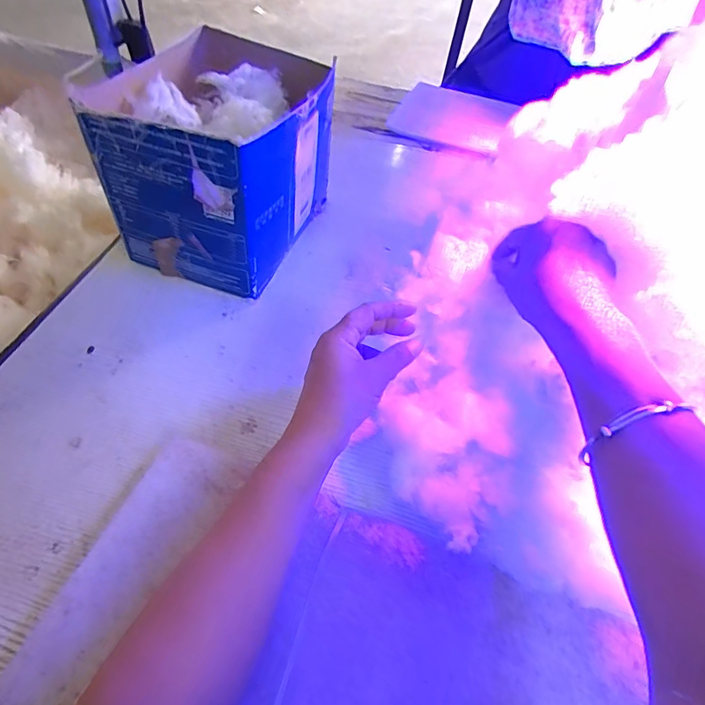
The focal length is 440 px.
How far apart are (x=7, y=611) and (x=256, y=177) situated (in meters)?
0.391

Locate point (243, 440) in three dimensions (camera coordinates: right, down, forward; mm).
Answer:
(-101, 81, 399)

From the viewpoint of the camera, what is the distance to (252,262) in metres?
0.464

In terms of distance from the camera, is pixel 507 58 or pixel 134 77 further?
pixel 507 58

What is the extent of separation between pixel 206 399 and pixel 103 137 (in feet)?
0.855

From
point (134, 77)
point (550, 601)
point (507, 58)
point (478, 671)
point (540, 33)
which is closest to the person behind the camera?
point (478, 671)

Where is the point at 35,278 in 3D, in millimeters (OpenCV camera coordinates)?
(-574, -133, 778)

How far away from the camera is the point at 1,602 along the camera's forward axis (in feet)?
0.980

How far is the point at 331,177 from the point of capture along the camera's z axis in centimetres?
67.8

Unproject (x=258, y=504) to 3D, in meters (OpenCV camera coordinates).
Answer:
(-0.060, 0.098, 0.276)

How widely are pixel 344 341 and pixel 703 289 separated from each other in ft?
0.927

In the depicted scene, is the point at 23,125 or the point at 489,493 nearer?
the point at 489,493

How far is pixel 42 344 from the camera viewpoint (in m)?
0.439

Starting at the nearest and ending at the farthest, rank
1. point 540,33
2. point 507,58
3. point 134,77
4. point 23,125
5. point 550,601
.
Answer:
point 550,601, point 134,77, point 540,33, point 23,125, point 507,58

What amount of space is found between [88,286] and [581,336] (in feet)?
1.642

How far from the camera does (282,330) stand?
1.600 ft

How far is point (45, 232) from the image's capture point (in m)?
0.791

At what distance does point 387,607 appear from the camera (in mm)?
310

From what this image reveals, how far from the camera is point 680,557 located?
0.204 metres

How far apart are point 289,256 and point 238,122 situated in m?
0.160

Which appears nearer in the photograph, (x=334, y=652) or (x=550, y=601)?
(x=334, y=652)

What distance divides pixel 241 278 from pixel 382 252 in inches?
7.95

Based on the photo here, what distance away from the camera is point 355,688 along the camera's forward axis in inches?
10.94
